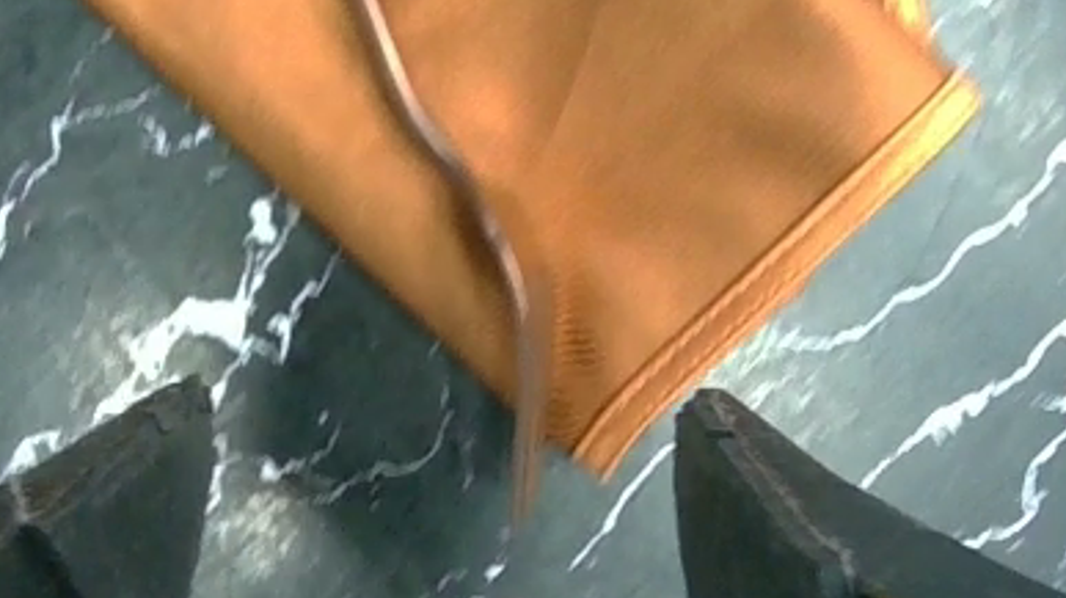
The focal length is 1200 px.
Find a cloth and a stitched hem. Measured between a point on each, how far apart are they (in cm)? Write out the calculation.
Cloth: pixel (687, 81), depth ≈ 21.4 cm
Stitched hem: pixel (824, 230), depth ≈ 20.9 cm
Difference in the image plane ≈ 3.5 cm
Depth difference = 21.4 - 20.9 = 0.5 cm
Distance = sqrt(difference in the image plane^2 + depth difference^2) = sqrt(3.5^2 + 0.5^2) = 3.5 cm
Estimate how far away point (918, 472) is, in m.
0.246
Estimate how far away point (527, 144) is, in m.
0.221
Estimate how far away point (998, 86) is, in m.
0.243
